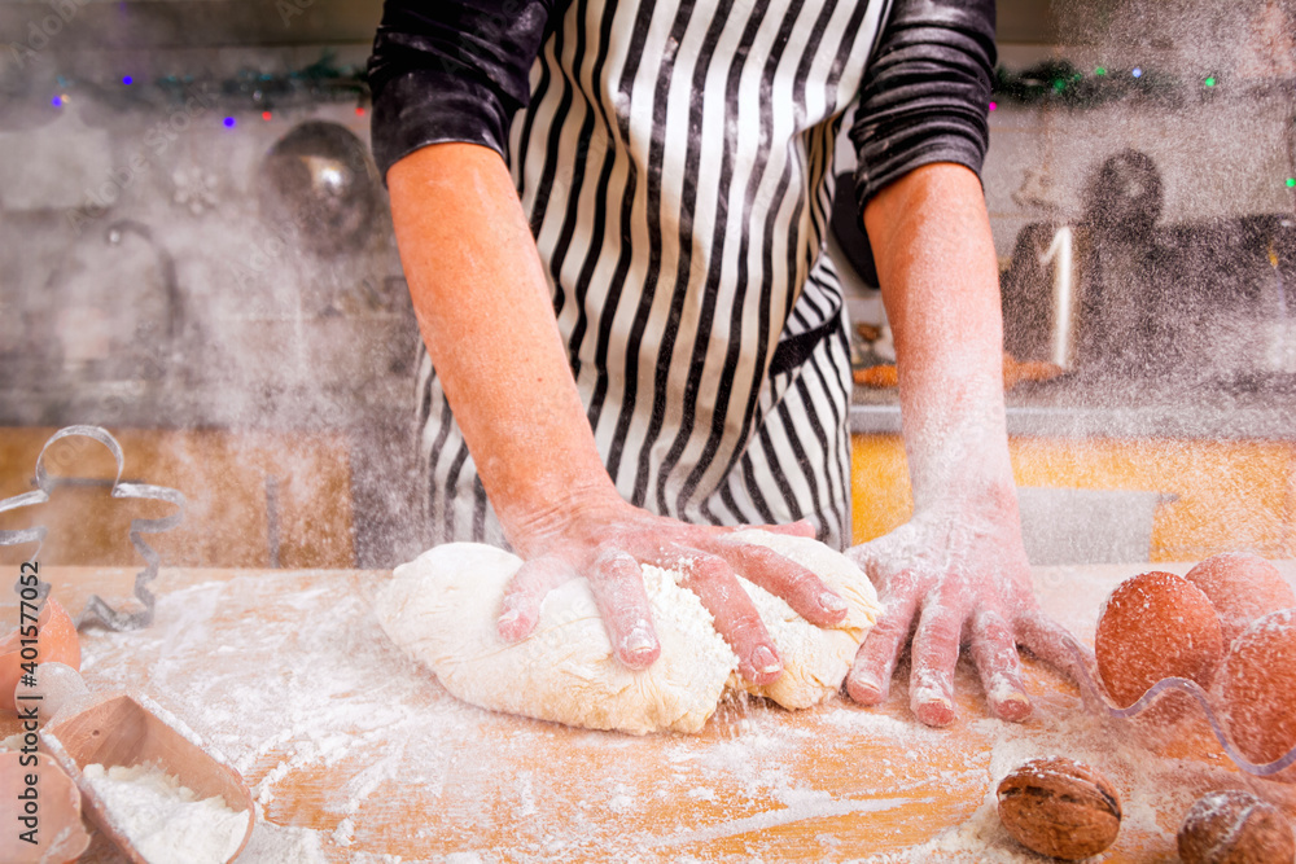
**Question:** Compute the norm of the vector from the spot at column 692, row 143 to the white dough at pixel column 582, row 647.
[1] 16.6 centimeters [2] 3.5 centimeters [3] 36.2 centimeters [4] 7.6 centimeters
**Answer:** 3

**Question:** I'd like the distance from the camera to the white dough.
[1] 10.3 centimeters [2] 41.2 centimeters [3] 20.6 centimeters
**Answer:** 2

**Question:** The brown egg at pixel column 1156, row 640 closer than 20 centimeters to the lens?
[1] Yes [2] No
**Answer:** 2

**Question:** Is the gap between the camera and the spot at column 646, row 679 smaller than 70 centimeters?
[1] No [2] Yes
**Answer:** 2

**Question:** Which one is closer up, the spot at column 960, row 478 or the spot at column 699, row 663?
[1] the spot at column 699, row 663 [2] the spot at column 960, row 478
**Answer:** 1

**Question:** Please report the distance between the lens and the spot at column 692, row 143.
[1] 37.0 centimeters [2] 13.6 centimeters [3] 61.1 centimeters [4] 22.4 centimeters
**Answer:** 3

